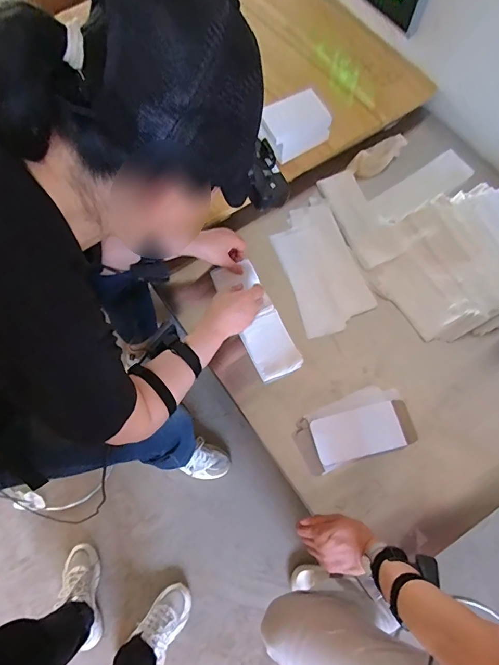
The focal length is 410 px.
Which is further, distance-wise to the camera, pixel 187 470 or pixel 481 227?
pixel 187 470

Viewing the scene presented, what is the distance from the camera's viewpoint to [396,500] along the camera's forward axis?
0.71 meters

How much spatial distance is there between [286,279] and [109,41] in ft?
1.91

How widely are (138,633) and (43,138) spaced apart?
3.396 feet

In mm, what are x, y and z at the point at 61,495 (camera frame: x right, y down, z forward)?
(-558, 491, 1103)

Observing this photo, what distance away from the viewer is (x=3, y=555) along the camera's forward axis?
102.7 cm

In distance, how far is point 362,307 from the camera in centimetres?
87.2

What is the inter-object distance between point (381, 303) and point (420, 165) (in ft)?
1.30

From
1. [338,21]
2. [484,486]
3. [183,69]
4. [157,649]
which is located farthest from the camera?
[338,21]

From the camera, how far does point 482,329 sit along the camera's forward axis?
2.785 ft

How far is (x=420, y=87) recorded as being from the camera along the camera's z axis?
1.10m

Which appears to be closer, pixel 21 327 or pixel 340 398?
pixel 21 327

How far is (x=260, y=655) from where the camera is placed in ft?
3.22

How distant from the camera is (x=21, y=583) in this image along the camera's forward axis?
1.00m

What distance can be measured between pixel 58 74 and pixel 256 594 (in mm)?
1133

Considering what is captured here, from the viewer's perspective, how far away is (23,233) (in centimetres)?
48.3

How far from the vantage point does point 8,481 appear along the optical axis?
62.5 cm

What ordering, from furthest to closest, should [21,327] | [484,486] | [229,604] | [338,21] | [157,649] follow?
[338,21]
[229,604]
[157,649]
[484,486]
[21,327]

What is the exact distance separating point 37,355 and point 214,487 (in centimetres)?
69.9

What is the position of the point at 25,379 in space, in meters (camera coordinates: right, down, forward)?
(-0.341, 0.077, 0.594)

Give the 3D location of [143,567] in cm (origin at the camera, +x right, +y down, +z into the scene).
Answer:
(-29.2, 65.7, 100.6)

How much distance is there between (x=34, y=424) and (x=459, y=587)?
120.0 cm

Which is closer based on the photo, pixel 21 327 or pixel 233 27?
pixel 233 27
